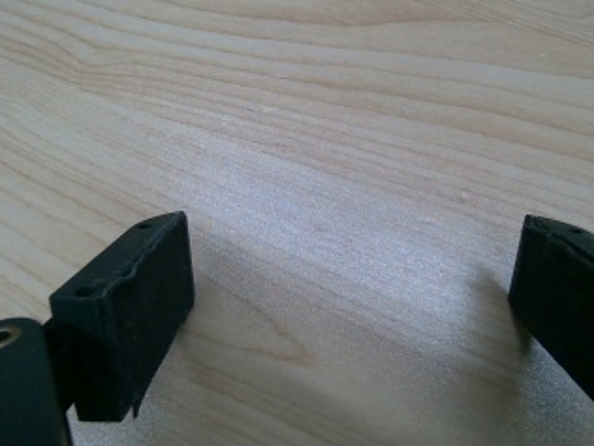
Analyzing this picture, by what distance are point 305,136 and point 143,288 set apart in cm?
7.2

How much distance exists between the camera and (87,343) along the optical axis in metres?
0.06

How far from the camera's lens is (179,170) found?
0.398 feet

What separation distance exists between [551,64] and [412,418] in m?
0.12

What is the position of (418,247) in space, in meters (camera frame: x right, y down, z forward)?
(0.032, 0.007, 0.107)

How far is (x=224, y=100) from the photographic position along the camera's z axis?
5.23 inches

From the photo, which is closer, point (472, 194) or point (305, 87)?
point (472, 194)

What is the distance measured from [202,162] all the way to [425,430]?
9.1cm

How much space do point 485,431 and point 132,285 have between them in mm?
79

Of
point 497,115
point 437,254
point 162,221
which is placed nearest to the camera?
point 162,221

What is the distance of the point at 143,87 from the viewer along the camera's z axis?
0.449ft

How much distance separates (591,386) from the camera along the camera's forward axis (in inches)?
2.63

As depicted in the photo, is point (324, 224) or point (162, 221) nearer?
point (162, 221)

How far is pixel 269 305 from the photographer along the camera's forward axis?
10.2 cm

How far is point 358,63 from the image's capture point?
0.456 feet

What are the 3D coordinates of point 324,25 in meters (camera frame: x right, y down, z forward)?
(0.010, -0.072, 0.148)

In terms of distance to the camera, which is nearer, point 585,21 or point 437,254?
point 437,254

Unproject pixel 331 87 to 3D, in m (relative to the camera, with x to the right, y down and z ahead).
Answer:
(0.012, -0.045, 0.134)

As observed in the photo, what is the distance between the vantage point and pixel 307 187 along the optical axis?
11.7 centimetres

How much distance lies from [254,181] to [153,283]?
51 mm

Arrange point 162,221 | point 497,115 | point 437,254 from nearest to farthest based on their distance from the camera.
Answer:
point 162,221, point 437,254, point 497,115

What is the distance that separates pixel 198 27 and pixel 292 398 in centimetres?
12.9

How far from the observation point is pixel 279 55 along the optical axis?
0.14 metres
